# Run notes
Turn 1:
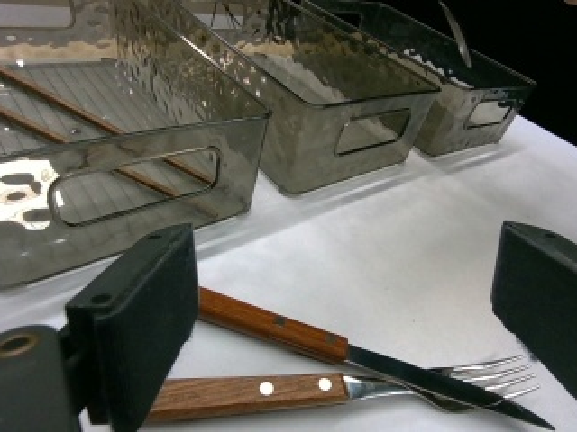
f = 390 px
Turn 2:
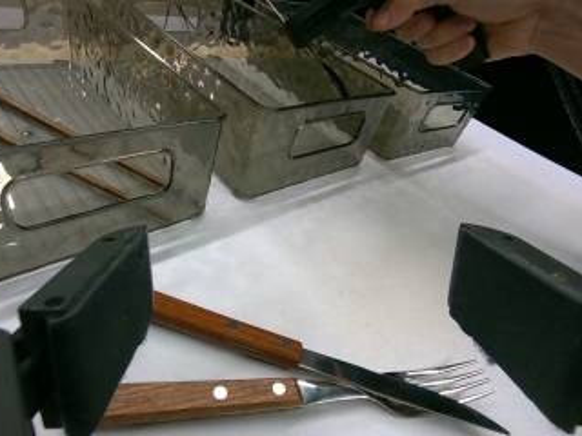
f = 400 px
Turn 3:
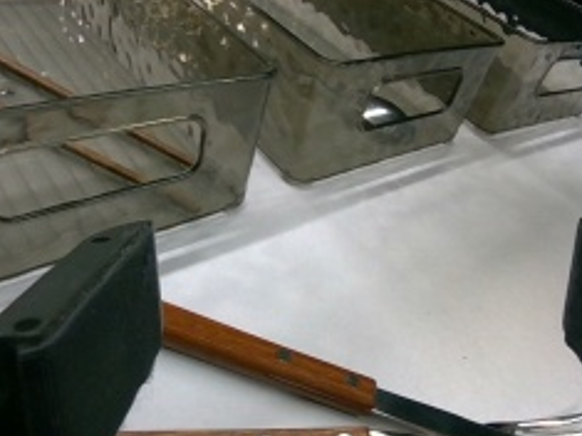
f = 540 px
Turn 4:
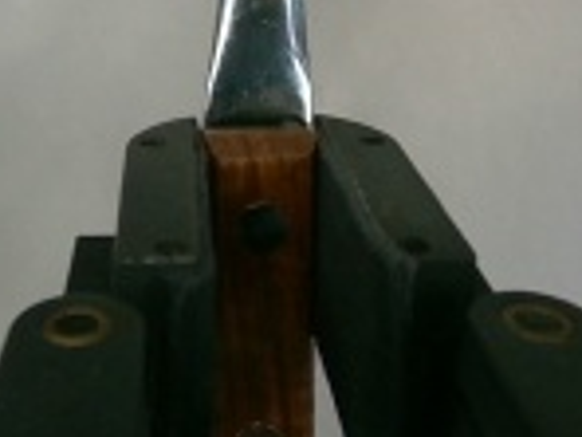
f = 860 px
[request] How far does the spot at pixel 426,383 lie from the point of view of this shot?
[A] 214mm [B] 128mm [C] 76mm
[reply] [C] 76mm
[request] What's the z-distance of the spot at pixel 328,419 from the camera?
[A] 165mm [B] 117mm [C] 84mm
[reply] [A] 165mm
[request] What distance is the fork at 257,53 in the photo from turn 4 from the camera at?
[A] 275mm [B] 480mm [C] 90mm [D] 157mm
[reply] [C] 90mm
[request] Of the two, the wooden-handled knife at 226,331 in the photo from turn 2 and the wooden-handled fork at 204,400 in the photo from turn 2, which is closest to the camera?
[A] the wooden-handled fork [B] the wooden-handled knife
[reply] [A] the wooden-handled fork
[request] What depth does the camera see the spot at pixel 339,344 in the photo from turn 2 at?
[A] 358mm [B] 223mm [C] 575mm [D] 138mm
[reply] [B] 223mm
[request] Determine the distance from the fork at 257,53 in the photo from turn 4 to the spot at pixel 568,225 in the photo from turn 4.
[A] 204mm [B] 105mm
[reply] [B] 105mm
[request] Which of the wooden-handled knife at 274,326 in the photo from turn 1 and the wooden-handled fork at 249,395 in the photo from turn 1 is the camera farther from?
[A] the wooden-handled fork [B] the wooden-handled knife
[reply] [B] the wooden-handled knife
